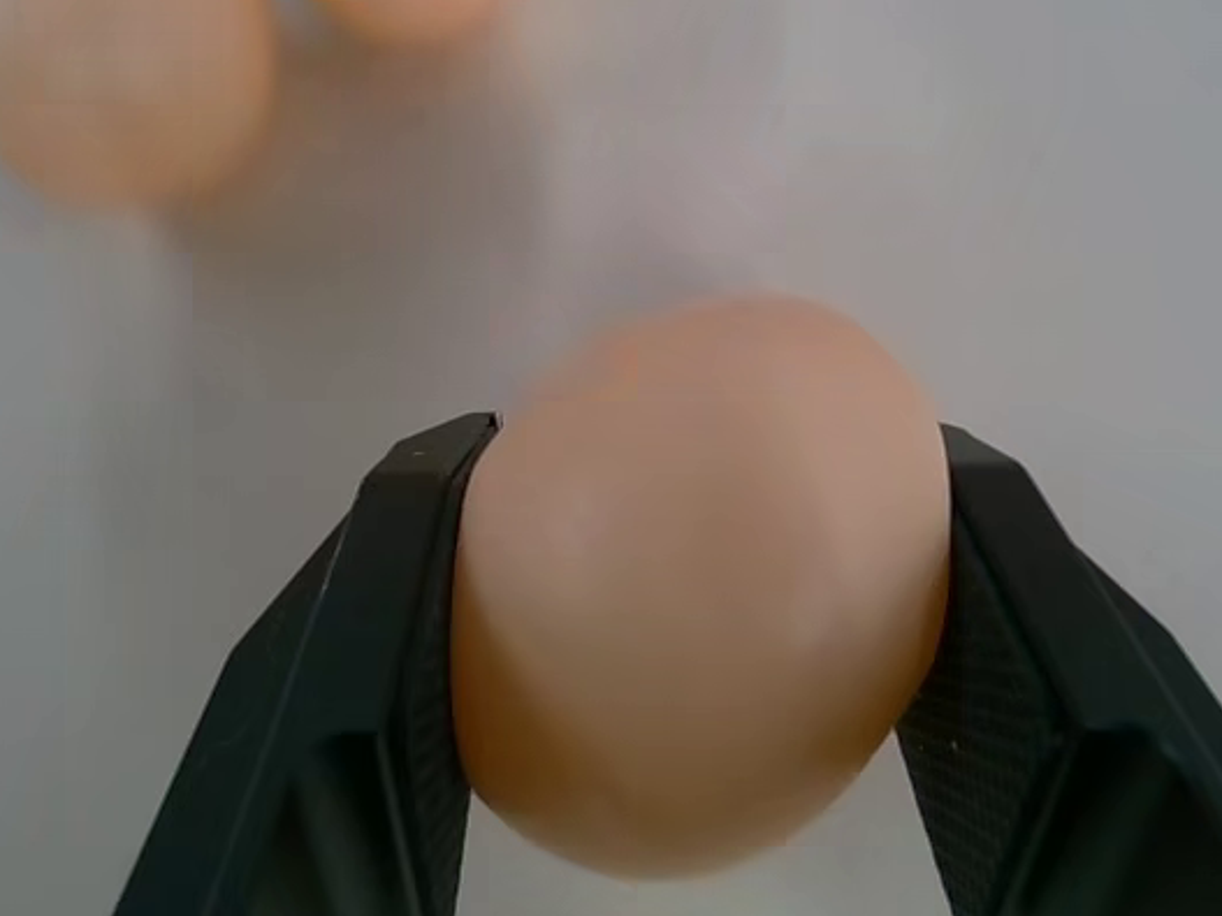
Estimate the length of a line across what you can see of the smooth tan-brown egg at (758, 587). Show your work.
Physical size ≈ 3.8 cm
Edge pixels: (455, 587), (944, 587)
Size in pixels = 944 - 455 = 489 px
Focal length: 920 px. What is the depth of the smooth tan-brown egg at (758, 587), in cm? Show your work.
Distance from the camera = focal length × physical size / size in pixels = 920 × 3.8 / 489 = 7.1 cm
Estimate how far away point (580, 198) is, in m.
0.137
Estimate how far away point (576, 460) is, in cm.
7.1
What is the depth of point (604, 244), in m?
0.133
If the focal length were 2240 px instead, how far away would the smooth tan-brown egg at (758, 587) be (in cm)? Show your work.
Distance from the camera = focal length × physical size / size in pixels = 2240 × 3.8 / 489 = 17.4 cm
